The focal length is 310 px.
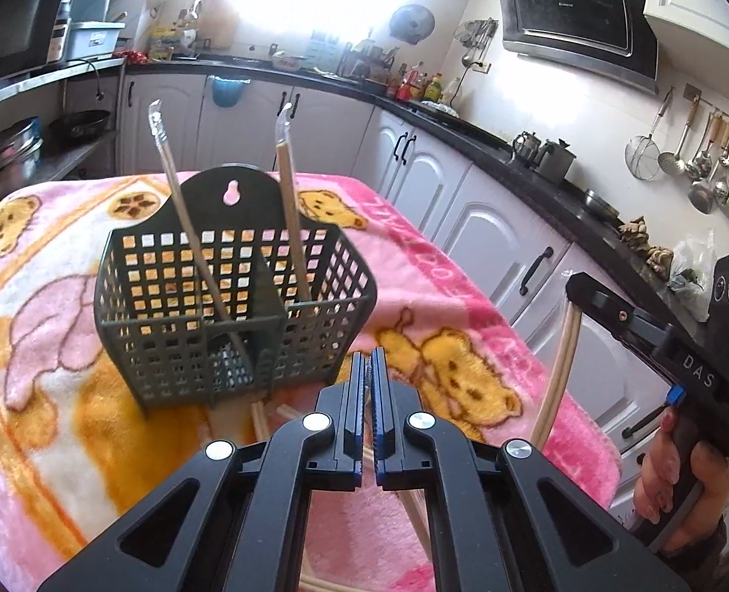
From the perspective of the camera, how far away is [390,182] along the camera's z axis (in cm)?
119.2

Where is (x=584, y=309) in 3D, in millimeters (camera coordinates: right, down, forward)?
(124, 8, 143)

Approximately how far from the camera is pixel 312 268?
260 millimetres

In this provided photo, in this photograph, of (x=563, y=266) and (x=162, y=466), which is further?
(x=563, y=266)

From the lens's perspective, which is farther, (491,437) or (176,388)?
(491,437)

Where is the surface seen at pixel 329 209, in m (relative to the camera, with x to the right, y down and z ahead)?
(-0.062, -0.152, 0.527)

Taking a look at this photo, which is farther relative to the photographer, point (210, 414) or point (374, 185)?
point (374, 185)

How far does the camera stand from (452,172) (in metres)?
0.846

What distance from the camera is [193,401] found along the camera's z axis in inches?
7.95

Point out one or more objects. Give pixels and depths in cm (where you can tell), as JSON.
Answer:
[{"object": "wall", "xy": [694, 230]}, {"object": "pink bear blanket", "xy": [62, 351]}, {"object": "dark green perforated utensil basket", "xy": [233, 290], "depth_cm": 23.3}, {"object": "black countertop", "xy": [533, 184], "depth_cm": 56.8}]

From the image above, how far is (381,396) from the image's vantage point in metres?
0.093

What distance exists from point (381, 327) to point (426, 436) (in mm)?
272

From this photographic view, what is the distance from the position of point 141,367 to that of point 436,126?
0.997 meters

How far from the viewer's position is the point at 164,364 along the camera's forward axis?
0.531 ft

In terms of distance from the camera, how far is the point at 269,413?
0.736ft

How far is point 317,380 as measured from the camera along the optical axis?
0.861 feet

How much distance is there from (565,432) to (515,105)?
149.6 centimetres

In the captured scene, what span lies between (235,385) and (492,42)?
2.018 m
